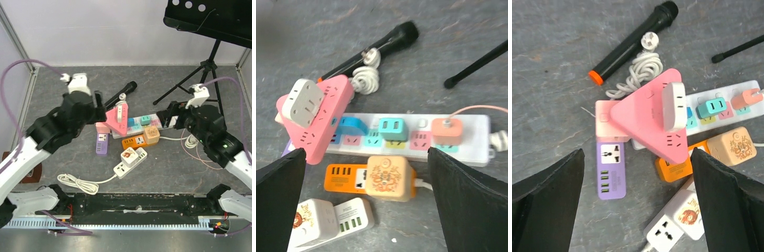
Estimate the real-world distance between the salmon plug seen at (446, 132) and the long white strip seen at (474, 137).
about 5.7 centimetres
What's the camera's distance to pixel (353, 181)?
about 38.6 centimetres
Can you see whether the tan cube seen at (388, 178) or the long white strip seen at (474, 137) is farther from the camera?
the long white strip
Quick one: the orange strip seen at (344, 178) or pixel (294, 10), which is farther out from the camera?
pixel (294, 10)
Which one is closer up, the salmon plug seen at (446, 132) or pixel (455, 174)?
pixel (455, 174)
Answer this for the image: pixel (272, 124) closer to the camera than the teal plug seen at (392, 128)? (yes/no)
no
